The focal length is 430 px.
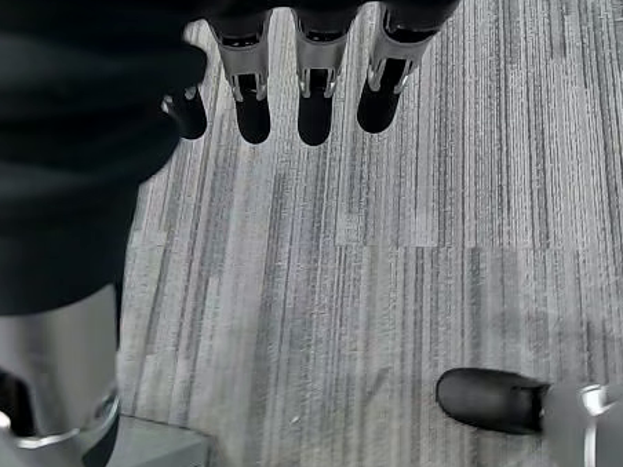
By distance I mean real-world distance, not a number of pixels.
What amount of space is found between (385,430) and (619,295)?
320mm

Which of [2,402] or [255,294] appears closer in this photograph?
[2,402]

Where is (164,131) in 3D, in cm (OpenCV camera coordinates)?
(-2.3, -1.6, 6.5)

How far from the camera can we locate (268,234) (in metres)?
0.674

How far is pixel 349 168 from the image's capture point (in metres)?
0.662

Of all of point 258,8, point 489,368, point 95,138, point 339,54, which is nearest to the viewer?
point 95,138

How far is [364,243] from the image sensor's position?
2.060 ft

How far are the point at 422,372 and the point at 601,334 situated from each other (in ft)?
0.676

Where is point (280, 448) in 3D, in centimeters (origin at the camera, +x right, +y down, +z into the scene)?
(-4.3, 29.4, 59.2)

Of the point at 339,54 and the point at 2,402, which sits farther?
the point at 339,54

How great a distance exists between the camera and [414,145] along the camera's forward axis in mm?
644

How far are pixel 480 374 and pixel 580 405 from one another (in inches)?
8.02

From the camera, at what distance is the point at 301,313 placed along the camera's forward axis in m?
0.629

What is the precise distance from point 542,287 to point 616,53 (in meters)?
0.327

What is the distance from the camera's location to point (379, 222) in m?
0.629

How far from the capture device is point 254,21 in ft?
0.402

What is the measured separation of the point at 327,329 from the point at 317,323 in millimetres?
17

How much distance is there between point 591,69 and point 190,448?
2.382ft

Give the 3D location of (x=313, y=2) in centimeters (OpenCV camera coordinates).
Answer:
(0.0, -4.1, 7.9)

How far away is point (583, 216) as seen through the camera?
56.5 cm

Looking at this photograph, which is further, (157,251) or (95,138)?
(157,251)

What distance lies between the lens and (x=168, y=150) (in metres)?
0.069

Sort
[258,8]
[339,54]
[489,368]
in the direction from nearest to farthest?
[258,8], [339,54], [489,368]
